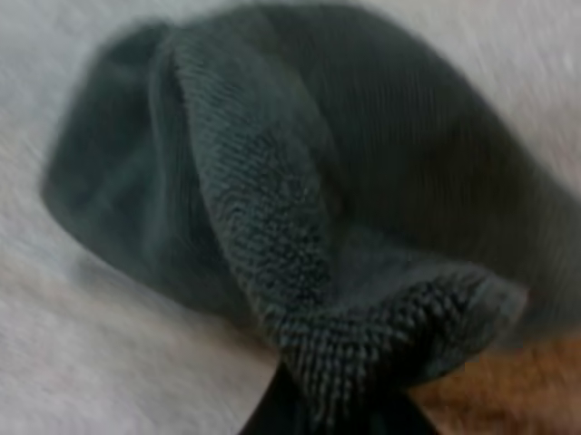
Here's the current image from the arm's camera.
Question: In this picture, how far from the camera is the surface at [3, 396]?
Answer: ~26 centimetres

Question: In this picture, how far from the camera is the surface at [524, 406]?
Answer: ~25 centimetres

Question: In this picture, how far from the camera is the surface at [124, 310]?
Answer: ~26 centimetres

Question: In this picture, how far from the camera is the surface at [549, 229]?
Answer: ~27 centimetres

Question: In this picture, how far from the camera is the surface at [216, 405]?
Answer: ~25 centimetres

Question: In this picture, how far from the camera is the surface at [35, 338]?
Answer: ~26 centimetres

